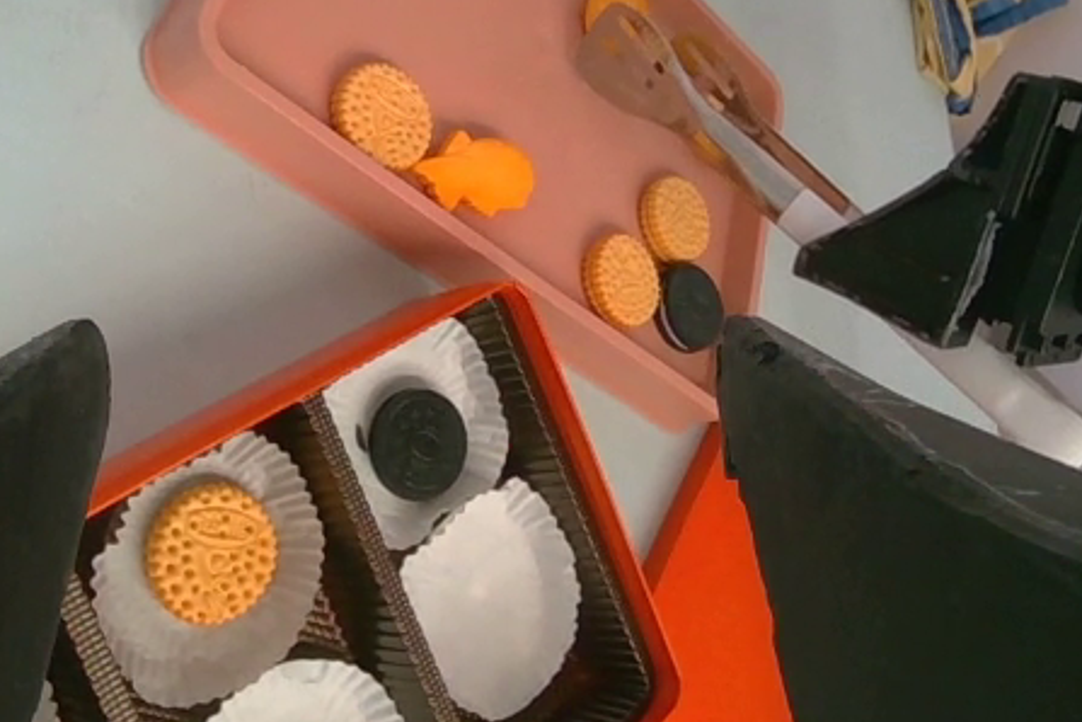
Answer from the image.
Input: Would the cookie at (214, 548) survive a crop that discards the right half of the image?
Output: yes
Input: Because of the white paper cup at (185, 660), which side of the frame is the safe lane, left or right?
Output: right
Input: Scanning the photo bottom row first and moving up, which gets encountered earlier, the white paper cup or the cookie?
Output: the white paper cup
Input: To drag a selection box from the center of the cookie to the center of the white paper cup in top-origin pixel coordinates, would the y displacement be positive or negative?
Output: positive
